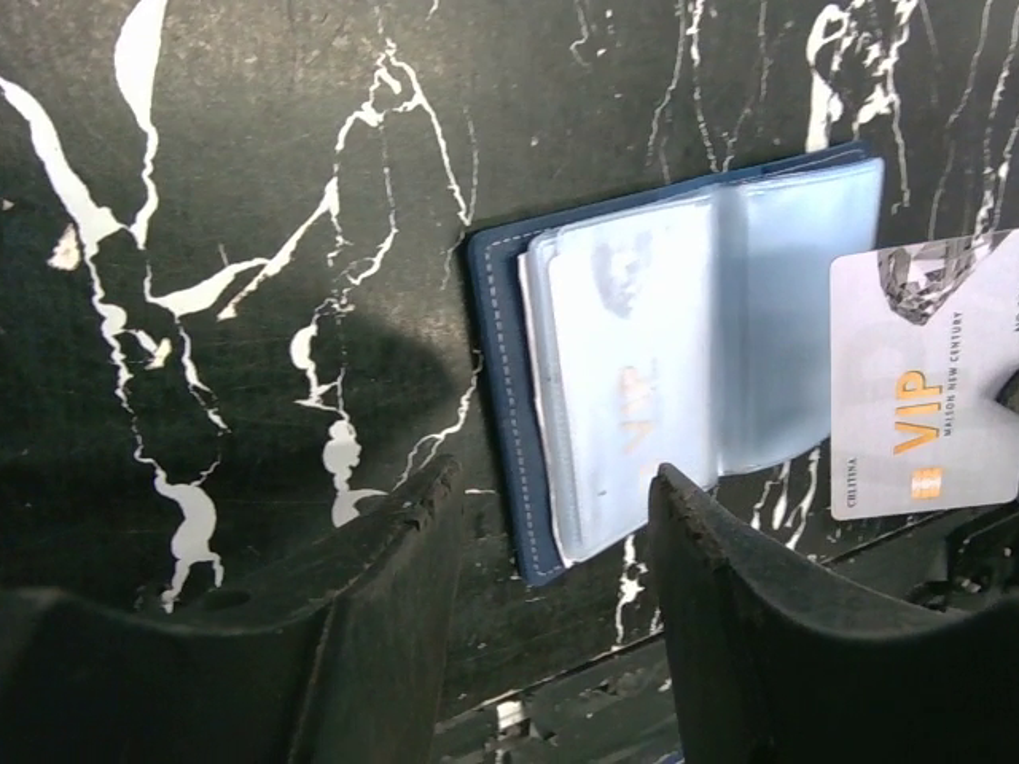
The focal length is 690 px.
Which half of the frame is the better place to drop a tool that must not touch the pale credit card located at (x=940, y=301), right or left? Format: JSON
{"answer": "left"}
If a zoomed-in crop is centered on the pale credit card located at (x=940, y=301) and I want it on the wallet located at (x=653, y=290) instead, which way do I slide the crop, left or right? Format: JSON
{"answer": "left"}
